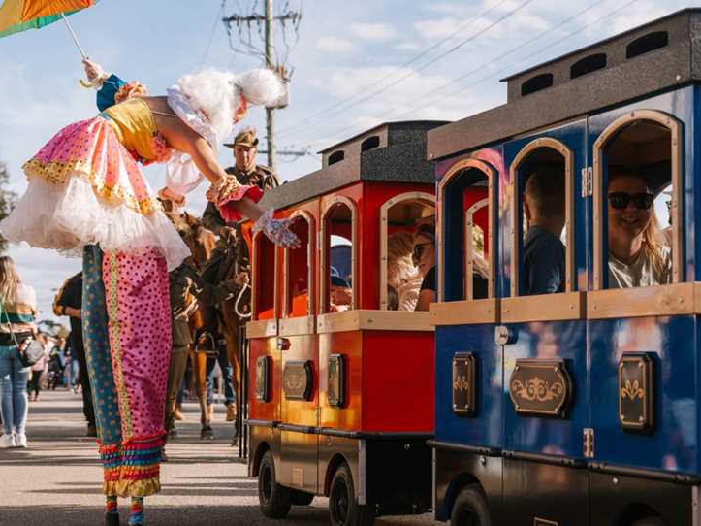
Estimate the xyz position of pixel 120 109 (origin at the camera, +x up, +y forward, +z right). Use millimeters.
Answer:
(781, 7047, -1168)

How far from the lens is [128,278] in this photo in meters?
6.80

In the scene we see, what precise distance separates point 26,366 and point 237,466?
11.9 ft

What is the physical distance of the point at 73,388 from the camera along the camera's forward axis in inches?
1908

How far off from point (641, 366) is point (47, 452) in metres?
10.0

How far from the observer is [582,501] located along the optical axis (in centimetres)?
520

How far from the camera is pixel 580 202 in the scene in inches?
213

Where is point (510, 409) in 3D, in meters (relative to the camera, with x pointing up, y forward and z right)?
(-0.61, 5.79, 0.67)

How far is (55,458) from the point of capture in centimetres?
1295

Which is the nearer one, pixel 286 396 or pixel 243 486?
pixel 286 396

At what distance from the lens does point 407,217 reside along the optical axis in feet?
27.3

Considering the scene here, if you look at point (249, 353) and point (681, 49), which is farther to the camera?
point (249, 353)

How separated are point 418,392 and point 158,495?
2850mm

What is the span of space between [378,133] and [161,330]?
5.49 ft

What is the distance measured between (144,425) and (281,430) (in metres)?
1.65

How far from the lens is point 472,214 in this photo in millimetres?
7163

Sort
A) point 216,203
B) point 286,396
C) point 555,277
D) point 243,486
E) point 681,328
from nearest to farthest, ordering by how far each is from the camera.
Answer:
point 681,328 → point 555,277 → point 216,203 → point 286,396 → point 243,486

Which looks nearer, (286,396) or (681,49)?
(681,49)

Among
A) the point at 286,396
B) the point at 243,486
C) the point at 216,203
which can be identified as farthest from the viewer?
the point at 243,486

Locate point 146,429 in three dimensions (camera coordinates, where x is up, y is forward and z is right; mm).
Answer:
(-816, 6799, -999)

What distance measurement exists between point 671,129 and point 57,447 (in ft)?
35.8

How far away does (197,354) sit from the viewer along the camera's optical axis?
16.3 metres

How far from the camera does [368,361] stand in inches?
279
